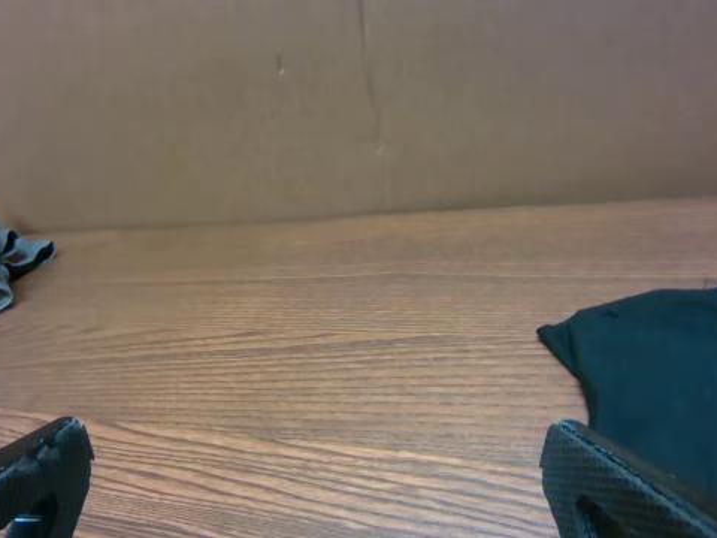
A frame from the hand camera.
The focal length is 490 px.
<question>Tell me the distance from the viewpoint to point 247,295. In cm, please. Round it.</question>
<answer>Maybe 50 centimeters.</answer>
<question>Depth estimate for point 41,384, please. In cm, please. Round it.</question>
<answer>Maybe 41 centimeters.</answer>
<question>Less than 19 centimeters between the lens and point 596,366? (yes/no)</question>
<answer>No.</answer>
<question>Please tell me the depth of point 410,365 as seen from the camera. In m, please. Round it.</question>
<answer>Somewhere near 0.38 meters.</answer>
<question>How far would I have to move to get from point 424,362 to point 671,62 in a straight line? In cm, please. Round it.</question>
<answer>My estimate is 39 centimeters.</answer>
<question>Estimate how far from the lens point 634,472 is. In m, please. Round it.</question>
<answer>That's 0.07 meters.</answer>
